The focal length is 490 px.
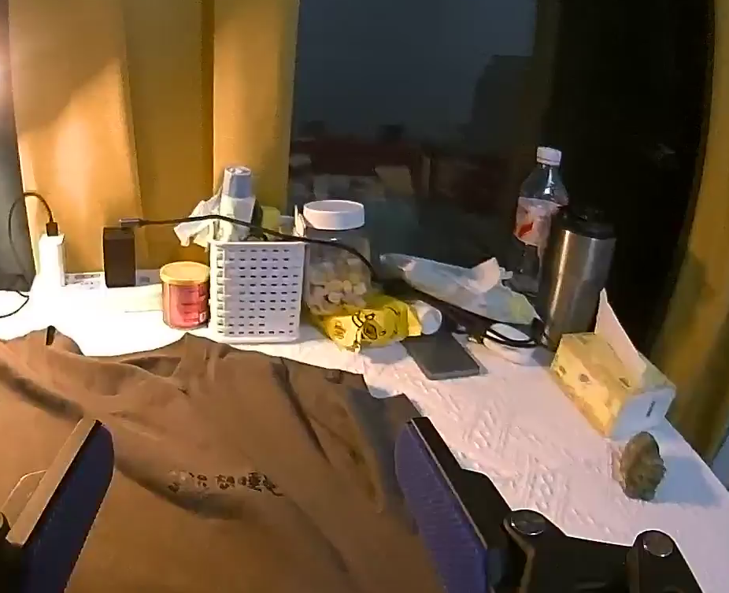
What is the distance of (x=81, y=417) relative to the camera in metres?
0.327

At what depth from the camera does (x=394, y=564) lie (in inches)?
11.00

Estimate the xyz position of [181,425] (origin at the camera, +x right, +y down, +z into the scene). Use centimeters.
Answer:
(-14.2, 10.4, 35.6)

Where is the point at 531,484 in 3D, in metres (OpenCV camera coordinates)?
(0.145, 0.152, 0.365)

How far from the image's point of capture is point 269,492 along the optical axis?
30.9 cm

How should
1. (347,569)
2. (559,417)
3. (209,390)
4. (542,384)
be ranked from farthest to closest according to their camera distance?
(542,384) → (559,417) → (209,390) → (347,569)

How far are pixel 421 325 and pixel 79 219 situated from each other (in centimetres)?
42.2

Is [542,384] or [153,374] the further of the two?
[542,384]

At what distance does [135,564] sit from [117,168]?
1.390 feet

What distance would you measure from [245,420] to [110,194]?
12.69 inches

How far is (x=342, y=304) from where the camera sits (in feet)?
1.727

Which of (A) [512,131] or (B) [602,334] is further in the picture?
(A) [512,131]

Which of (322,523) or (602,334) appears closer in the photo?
(322,523)

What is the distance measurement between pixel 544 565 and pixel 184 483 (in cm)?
28.5

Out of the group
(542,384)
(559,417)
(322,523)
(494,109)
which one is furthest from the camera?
(494,109)

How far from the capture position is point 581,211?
0.537 m

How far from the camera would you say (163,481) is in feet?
0.972

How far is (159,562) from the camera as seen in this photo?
0.248 meters

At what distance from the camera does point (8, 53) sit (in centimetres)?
38.4

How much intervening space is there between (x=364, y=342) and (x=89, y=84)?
41.0 cm

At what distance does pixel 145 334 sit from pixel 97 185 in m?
0.187

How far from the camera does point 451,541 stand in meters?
0.085

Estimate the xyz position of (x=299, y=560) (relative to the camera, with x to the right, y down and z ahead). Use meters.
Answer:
(-0.033, 0.163, 0.267)
